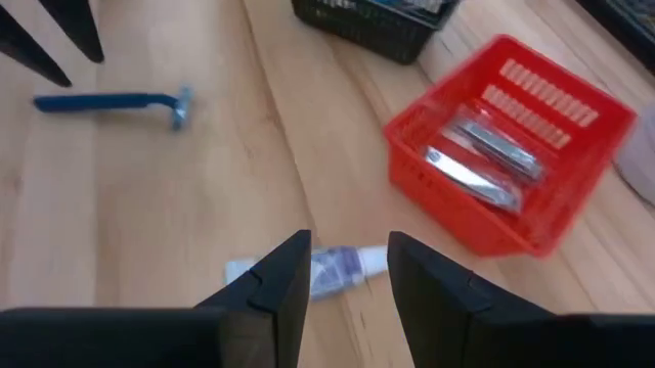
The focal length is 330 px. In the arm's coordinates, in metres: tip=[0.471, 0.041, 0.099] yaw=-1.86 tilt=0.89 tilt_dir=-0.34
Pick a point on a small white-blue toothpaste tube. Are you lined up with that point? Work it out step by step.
Small white-blue toothpaste tube: at (319, 271)
Spot straight below the gripper: (331, 303)
Error right in the image ~ -0.008 m
Error up in the image ~ 0.015 m
Image right, in the arm's axes = (cos(yaw), sin(yaw)) = (cos(-1.86), sin(-1.86)) = (-0.285, -0.958)
Image up, in the arm's axes = (-sin(yaw), cos(yaw)) = (0.958, -0.285)
Move = error right * image right + error up * image up = -0.008 * (-0.285, -0.958) + 0.015 * (0.958, -0.285) = (0.017, 0.003) m
Target = tip + move = (0.471, 0.041) + (0.017, 0.003) = (0.488, 0.044) m
Length of the move = sqrt(0.017**2 + 0.003**2) = 0.017 m
Lined up (within 0.02 m)? 0.017 < 0.02, so yes
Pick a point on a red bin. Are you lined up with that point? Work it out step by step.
Red bin: at (503, 163)
Spot straight below the gripper: (331, 303)
Error right in the image ~ 0.135 m
Error up in the image ~ 0.106 m
Image right, in the arm's axes = (cos(yaw), sin(yaw)) = (cos(-1.86), sin(-1.86)) = (-0.285, -0.958)
Image up, in the arm's axes = (-sin(yaw), cos(yaw)) = (0.958, -0.285)
Move = error right * image right + error up * image up = 0.135 * (-0.285, -0.958) + 0.106 * (0.958, -0.285) = (0.063, -0.160) m
Target = tip + move = (0.471, 0.041) + (0.063, -0.160) = (0.534, -0.119) m
Length of the move = sqrt(0.063**2 + (-0.160)**2) = 0.172 m
Lined up (within 0.02 m)? 0.172 >= 0.02, so no
